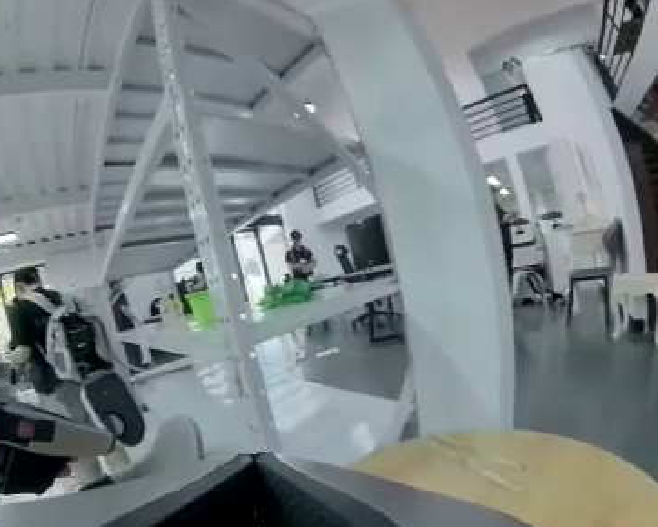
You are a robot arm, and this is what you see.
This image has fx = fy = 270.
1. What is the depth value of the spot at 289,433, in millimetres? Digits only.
771
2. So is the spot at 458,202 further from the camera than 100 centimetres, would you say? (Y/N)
N.
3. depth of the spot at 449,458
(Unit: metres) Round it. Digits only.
0.42
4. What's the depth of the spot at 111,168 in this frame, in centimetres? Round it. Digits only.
107
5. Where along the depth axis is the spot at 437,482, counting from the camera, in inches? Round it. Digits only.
14
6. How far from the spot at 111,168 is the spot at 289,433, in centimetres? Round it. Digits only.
142
